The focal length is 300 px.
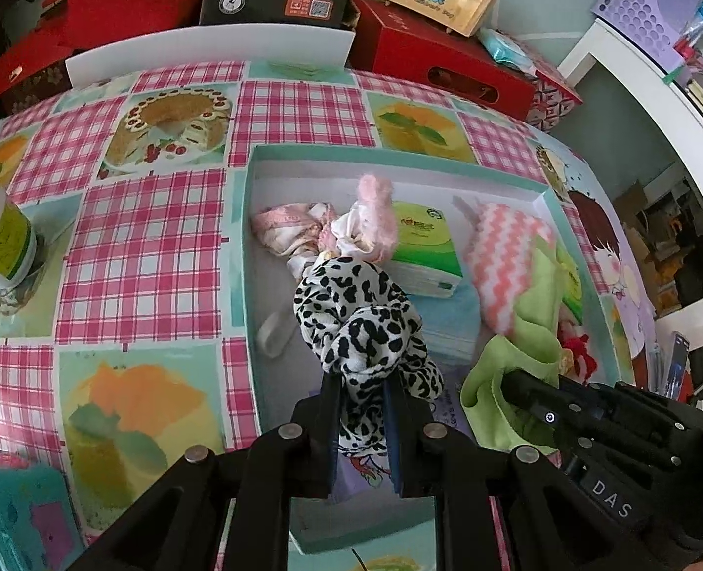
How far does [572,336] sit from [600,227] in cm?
25.1

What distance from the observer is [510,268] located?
0.594 feet

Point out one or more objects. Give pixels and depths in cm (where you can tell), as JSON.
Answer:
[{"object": "black-and-white leopard-print scrunchie", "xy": [360, 322], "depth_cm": 10.2}, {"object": "teal-rimmed shallow box", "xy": [249, 233], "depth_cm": 16.0}, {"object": "dark carton", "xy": [271, 6]}]

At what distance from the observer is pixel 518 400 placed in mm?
130

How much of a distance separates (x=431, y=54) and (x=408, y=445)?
1.620ft

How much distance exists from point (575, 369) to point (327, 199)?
23.5cm

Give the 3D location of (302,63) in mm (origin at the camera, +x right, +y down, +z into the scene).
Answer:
(-57, -250, 271)

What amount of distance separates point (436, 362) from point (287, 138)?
20.0 cm

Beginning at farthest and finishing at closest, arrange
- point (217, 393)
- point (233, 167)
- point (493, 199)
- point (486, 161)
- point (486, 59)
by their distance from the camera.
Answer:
1. point (486, 59)
2. point (486, 161)
3. point (493, 199)
4. point (233, 167)
5. point (217, 393)

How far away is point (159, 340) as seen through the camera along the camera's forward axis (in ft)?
0.472

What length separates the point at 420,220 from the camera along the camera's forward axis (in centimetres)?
17.9

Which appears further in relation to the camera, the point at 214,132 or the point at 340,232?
the point at 214,132

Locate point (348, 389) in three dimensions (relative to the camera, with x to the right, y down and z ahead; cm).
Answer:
(-0.1, 3.7, 10.3)

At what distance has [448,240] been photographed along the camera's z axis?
174 mm

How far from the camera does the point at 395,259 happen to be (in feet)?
0.493

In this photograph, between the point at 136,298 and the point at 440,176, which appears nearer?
the point at 136,298

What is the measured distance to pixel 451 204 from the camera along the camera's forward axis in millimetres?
238

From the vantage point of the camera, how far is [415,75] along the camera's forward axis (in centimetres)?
37.4
